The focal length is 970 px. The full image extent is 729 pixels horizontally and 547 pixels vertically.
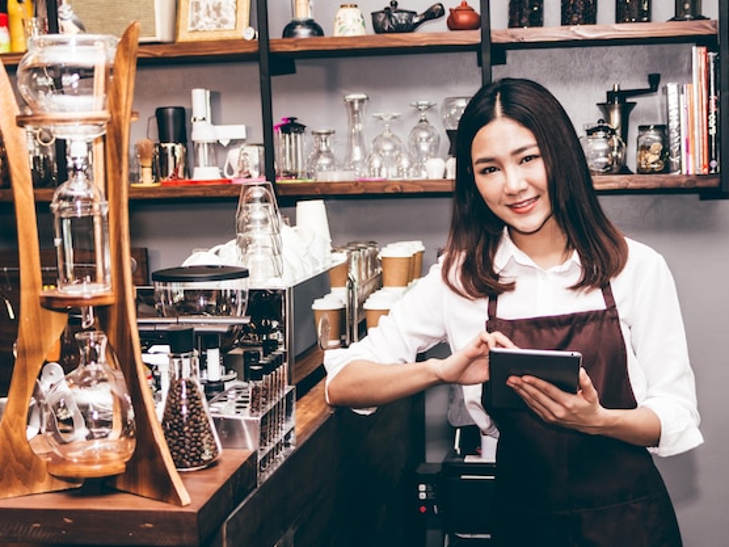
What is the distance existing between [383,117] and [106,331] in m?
1.88

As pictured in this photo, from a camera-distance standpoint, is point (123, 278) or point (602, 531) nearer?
point (123, 278)

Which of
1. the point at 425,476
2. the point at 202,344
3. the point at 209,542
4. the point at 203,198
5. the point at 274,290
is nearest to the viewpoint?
the point at 209,542

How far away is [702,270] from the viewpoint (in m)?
3.26

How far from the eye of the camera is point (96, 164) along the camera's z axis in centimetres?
144

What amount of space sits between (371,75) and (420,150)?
40 cm

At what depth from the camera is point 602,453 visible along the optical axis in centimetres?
191

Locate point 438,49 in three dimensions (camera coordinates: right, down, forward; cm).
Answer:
(24, -72, 313)

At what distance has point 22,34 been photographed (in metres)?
3.36

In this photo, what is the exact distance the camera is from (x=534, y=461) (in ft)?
6.41

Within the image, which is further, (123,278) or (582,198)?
(582,198)

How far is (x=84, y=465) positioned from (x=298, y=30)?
205cm

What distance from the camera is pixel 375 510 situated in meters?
2.46

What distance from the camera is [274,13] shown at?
3.43 m

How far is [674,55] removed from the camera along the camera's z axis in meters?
3.21

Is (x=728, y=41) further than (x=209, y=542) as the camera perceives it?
Yes

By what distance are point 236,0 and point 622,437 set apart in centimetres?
207

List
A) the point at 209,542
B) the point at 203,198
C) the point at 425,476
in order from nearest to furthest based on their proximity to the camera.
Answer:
the point at 209,542 < the point at 425,476 < the point at 203,198

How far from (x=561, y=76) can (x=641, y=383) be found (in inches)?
62.9

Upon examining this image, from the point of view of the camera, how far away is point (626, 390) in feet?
6.36

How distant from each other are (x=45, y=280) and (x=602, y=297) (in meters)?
2.44

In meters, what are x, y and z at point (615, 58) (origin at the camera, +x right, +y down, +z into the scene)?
(0.84, -0.72, 3.25)

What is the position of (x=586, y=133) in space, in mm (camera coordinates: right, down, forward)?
(706, -446, 3087)
